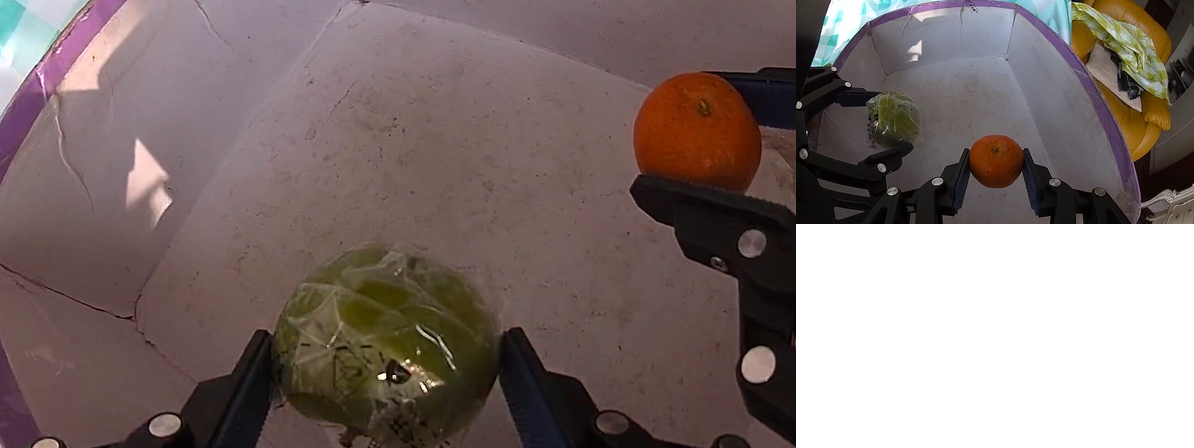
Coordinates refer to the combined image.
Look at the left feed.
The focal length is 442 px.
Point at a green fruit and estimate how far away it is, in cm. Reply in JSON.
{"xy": [386, 339], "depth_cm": 9.1}
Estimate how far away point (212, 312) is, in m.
0.197
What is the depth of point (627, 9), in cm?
16.7
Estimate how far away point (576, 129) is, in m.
0.196
